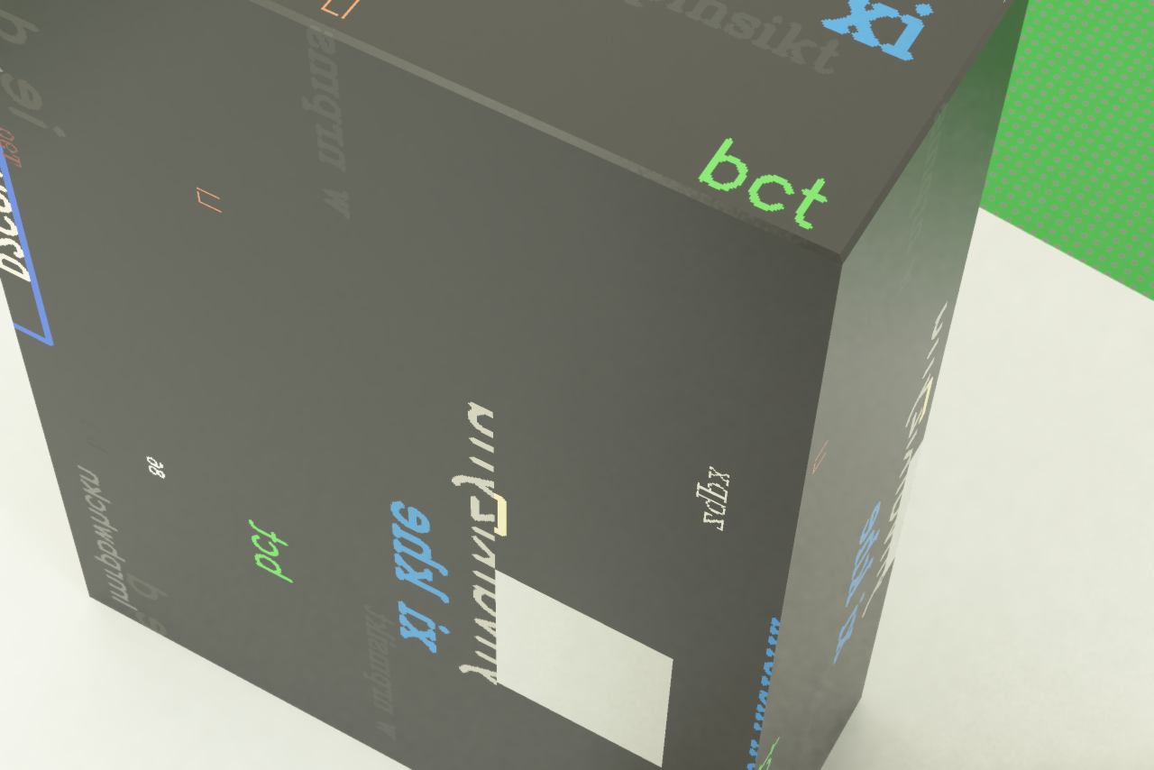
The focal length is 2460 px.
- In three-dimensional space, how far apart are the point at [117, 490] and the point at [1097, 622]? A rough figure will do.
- 21 cm
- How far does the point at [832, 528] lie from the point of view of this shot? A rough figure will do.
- 38 cm
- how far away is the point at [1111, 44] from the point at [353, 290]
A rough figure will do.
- 140 cm
